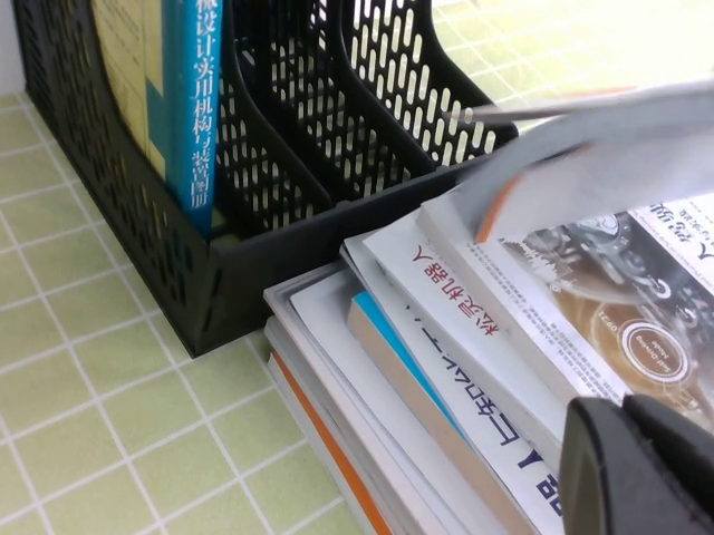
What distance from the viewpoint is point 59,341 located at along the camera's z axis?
0.41 metres

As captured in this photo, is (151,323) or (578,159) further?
(151,323)

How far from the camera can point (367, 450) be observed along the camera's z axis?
0.36 metres

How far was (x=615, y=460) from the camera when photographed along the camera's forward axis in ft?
0.30

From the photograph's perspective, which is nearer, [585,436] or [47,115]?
[585,436]

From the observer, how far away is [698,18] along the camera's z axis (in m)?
0.92

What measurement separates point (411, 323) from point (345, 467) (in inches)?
3.69

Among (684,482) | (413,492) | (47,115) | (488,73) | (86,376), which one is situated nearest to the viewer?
(684,482)

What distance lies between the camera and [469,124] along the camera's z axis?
50.8 cm

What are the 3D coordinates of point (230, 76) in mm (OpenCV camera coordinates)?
(-83, -128, 440)

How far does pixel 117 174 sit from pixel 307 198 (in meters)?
0.12

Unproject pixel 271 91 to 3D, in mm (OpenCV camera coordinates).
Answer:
(-73, -152, 566)

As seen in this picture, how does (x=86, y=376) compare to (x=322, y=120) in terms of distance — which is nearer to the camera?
(x=86, y=376)

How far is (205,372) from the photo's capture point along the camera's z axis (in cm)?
42.3

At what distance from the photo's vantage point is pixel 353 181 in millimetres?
518

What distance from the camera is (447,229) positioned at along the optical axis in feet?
1.23

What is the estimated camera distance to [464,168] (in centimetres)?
42.6

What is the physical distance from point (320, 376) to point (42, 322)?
0.18 meters

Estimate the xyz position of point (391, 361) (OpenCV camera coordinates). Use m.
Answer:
(0.017, 0.049, 0.376)

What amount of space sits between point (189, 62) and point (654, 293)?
10.61 inches

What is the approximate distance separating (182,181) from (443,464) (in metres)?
0.20

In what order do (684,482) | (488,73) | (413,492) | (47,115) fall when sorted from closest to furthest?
(684,482) → (413,492) → (47,115) → (488,73)

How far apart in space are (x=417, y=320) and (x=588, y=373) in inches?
3.74
